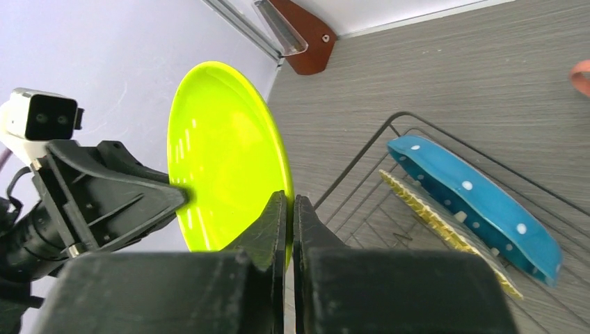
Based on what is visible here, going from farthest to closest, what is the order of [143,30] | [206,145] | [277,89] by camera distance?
1. [277,89]
2. [143,30]
3. [206,145]

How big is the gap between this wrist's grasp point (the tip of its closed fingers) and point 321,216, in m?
0.409

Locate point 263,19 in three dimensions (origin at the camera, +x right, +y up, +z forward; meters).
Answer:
(-0.071, 0.317, 0.638)

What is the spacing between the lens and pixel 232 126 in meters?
0.193

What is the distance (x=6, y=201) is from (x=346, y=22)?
646 mm

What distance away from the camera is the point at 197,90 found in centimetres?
20.2

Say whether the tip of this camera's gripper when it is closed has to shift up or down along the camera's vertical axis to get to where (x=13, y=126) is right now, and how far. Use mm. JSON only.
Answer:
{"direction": "up", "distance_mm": 53}

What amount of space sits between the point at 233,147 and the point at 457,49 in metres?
0.461

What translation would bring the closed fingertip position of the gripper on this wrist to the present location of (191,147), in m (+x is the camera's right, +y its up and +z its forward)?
(-0.076, 0.033, 0.077)

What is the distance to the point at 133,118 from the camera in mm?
650

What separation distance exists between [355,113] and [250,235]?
0.523 metres

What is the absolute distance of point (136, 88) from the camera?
0.647m

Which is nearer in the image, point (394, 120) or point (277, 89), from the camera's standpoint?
point (394, 120)

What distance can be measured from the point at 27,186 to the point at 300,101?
0.558 m

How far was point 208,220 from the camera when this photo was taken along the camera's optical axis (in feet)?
0.748

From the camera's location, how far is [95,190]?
237mm

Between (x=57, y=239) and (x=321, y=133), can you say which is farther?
(x=321, y=133)

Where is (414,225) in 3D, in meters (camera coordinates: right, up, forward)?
(0.170, -0.083, 0.434)

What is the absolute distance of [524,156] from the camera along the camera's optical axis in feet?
1.232

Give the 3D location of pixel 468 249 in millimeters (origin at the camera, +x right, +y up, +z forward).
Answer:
(136, -64, 236)

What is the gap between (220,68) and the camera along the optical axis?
0.162 meters

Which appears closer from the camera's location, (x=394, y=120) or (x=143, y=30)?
(x=394, y=120)

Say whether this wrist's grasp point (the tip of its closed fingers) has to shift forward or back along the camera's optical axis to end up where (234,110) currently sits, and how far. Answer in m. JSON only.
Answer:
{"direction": "forward", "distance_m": 0.037}

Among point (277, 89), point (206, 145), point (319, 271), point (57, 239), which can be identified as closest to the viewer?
point (319, 271)

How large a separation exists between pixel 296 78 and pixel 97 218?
1.978 feet

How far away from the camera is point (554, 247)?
22.4 cm

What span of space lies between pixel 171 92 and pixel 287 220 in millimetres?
674
